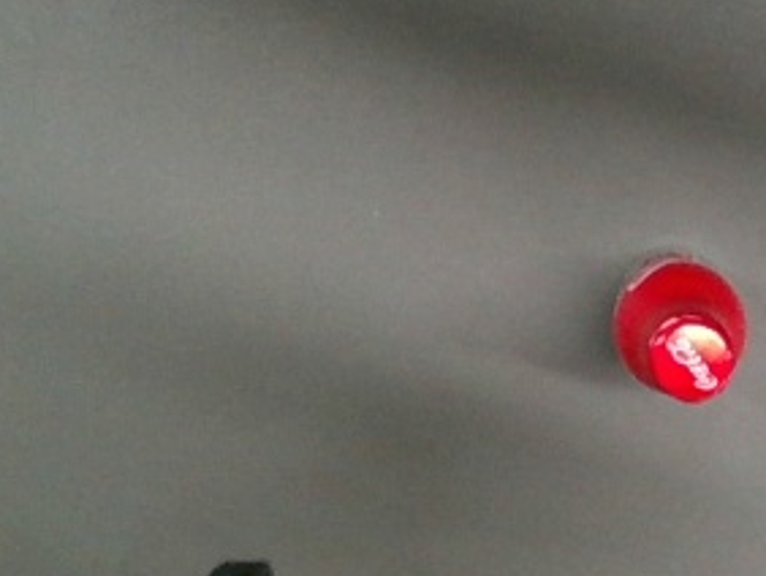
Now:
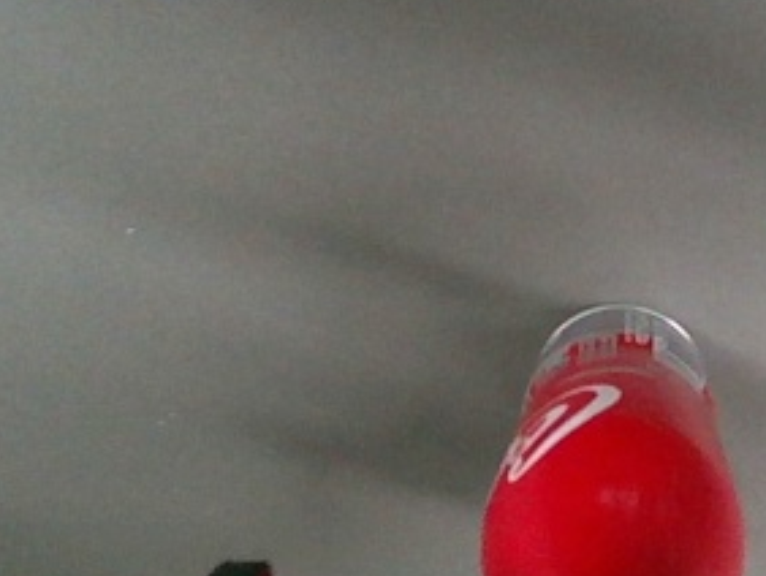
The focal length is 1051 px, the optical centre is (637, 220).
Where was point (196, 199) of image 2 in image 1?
[423, 198]
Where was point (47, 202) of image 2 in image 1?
[335, 203]
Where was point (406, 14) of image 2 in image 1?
[543, 86]
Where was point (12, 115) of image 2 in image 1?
[316, 153]
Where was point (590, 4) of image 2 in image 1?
[649, 75]
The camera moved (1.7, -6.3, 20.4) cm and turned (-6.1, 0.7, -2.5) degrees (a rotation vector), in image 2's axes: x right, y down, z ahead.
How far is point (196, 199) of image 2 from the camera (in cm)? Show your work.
In image 1: (423, 198)
Lens distortion: small
With the camera's turn undone = (423, 198) rotated by (6.1, -0.7, 2.5) degrees = (411, 75)
Shift in x = 411 - 196 = 215 px
Pixels from centre = 411 - 637 = -226 px
Depth = (focal length * move right - pixels from centre * move ahead) / shift = (1051 * 1.7 - (-226) * 20.4) / 215 = (1786.7 - (-4610.4)) / 215 = 6397.1 / 215 = 29.8 cm
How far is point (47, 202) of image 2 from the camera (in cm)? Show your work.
In image 1: (335, 203)
Lens distortion: small
With the camera's turn undone = (335, 203) rotated by (6.1, -0.7, 2.5) degrees = (322, 77)
Shift in x = 322 - 47 = 275 px
Pixels from centre = 322 - 637 = -315 px
Depth = (focal length * move right - pixels from centre * move ahead) / shift = (1051 * 1.7 - (-315) * 20.4) / 275 = (1786.7 - (-6426)) / 275 = 8212.7 / 275 = 29.9 cm
